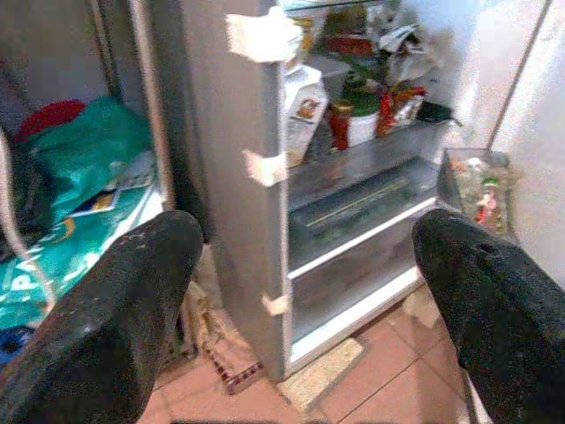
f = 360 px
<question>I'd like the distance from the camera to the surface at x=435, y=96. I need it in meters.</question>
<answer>0.747 m.</answer>
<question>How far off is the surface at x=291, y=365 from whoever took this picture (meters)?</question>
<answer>0.738 m.</answer>
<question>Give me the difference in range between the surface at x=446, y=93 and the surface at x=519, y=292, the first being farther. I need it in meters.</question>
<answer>0.671 m.</answer>
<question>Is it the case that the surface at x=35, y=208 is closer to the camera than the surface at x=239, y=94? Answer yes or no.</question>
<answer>No.</answer>
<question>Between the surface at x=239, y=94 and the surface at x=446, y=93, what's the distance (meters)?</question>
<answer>0.529 m.</answer>
